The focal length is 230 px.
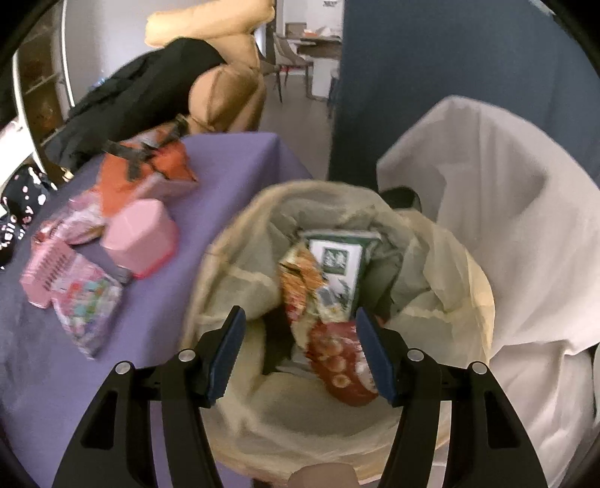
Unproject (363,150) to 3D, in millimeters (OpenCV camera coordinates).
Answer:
(105, -170, 351)

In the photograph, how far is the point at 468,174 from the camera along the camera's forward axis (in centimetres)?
17.5

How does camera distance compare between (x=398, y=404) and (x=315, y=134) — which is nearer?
(x=398, y=404)

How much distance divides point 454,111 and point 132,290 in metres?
0.396

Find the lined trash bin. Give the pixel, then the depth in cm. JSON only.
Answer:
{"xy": [468, 285], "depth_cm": 12.8}

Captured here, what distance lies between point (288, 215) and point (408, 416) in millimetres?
205

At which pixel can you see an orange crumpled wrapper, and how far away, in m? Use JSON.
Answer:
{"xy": [300, 277], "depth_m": 0.215}

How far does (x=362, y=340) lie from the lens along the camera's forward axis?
4.01 inches

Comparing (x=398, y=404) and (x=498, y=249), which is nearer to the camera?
(x=398, y=404)

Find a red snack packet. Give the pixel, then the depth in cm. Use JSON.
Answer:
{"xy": [341, 364], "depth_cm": 18.1}

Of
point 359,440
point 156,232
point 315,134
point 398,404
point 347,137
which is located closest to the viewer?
point 398,404

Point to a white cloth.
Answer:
[506, 210]

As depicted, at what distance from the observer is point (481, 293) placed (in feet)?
0.385

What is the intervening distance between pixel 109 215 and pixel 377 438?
0.292 m

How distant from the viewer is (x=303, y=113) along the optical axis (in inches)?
79.17

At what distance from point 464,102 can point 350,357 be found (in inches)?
12.34

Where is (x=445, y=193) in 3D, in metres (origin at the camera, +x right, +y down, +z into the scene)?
(0.158, -0.064, 0.210)

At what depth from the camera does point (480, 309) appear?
0.113m

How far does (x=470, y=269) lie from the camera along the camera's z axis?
5.15 inches

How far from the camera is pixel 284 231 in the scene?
0.758 ft

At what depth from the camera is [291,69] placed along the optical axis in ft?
9.587
